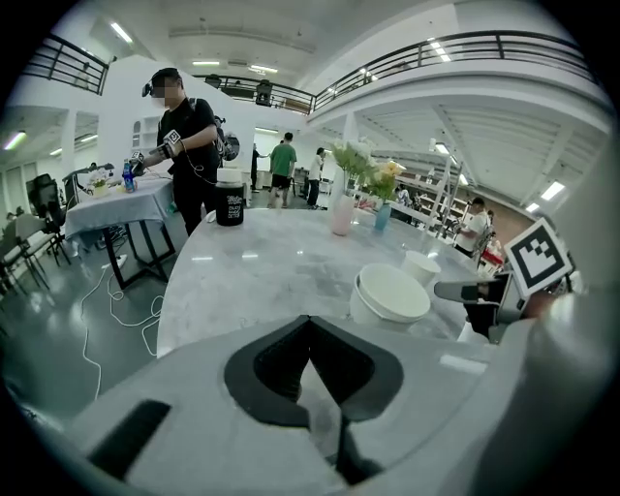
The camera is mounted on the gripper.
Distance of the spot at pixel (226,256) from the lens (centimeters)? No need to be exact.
27
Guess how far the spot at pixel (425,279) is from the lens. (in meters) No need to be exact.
0.22
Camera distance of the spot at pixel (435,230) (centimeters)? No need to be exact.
189
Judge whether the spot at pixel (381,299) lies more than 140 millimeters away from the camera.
No.
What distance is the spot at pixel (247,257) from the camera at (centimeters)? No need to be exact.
28
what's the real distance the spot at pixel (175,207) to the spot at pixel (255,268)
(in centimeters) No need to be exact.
321
